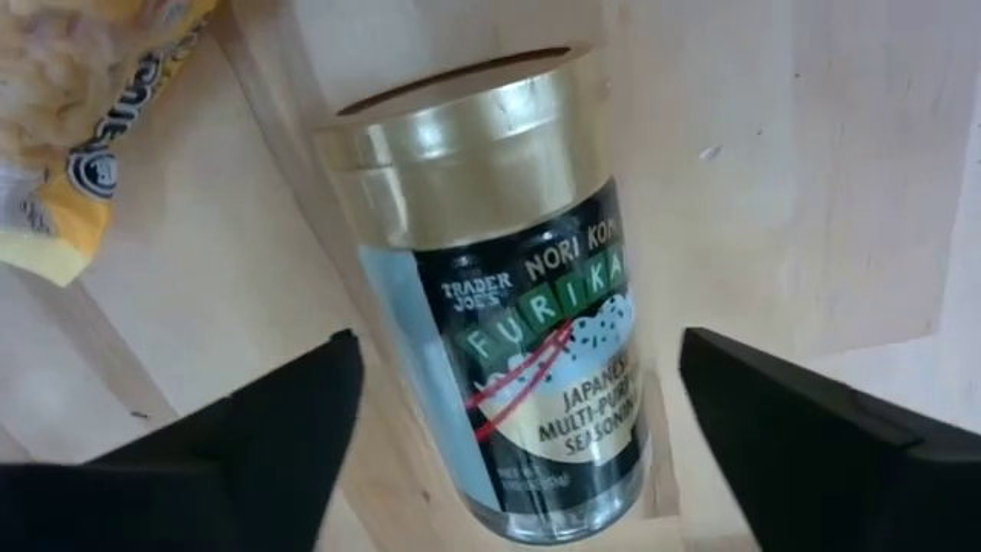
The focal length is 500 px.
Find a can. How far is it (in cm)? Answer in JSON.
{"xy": [465, 158], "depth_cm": 8.3}
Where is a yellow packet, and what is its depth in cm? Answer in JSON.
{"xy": [55, 212], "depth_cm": 12.7}
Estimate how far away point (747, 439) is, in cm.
8.6
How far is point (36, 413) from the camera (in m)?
0.188
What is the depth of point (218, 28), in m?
0.126
